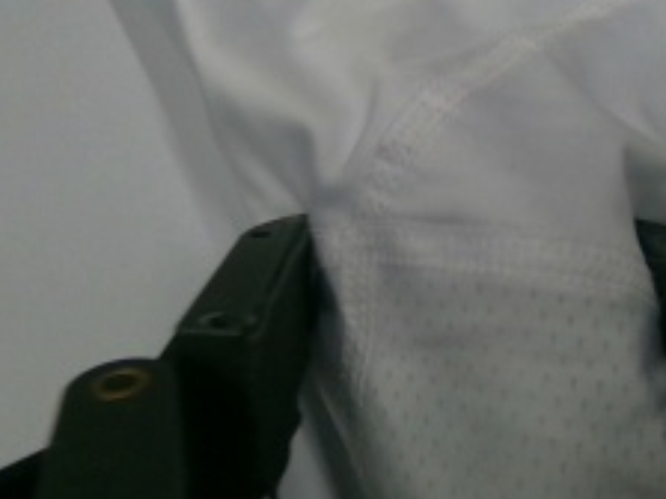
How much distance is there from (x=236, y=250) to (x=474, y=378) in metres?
0.035

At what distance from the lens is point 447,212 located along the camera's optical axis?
0.271 feet

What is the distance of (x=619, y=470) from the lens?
71mm

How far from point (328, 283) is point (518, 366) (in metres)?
0.027

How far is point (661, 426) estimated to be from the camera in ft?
0.244

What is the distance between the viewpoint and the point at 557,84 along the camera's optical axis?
91mm

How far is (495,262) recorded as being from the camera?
77 mm

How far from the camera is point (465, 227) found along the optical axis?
0.265ft

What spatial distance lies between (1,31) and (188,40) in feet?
0.184

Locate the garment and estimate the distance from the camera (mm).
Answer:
(548, 40), 97 mm

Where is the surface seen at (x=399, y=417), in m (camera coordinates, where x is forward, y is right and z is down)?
(0.076, 0.008, 0.020)

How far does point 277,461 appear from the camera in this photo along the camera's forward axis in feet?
0.264

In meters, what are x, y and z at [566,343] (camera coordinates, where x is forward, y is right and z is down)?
(0.073, 0.027, 0.011)

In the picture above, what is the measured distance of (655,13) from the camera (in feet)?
0.314

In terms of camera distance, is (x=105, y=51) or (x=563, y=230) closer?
(x=563, y=230)

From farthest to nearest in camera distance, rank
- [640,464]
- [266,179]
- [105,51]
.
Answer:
[105,51]
[266,179]
[640,464]
